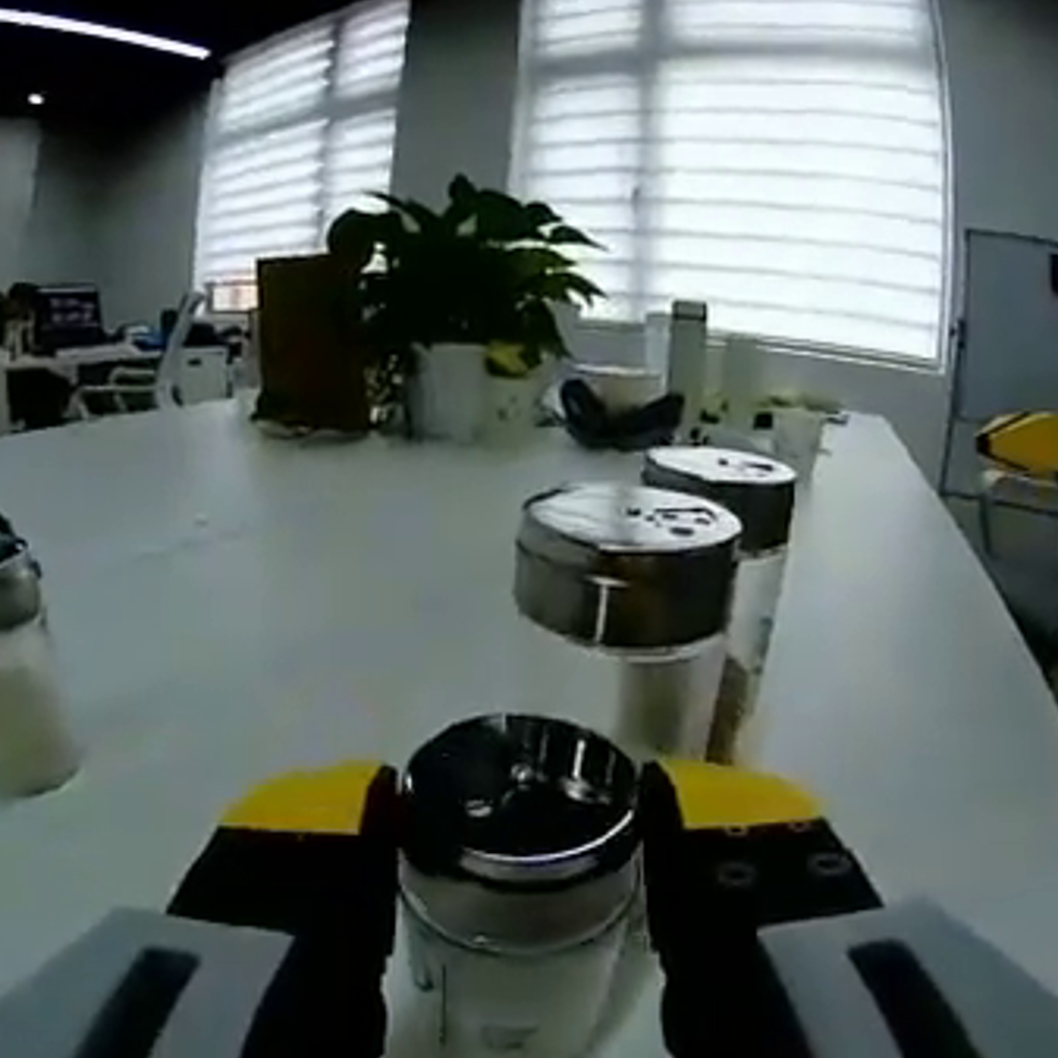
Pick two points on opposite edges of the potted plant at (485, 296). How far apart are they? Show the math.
Actual size ≈ 29.5 cm
Edge pixels: (367, 338), (571, 266)
Size in the image = √((571 - 367)² + (338 - 266)²) = 216 px
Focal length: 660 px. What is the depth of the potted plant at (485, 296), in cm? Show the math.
Distance = focal length × actual size / size in the image = 660 × 29.5 / 216 = 90.1 cm
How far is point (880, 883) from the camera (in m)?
0.165
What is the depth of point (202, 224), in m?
3.642
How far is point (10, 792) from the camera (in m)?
0.167
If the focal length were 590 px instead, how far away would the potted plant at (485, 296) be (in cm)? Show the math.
Distance = focal length × actual size / size in the image = 590 × 29.5 / 216 = 80.6 cm
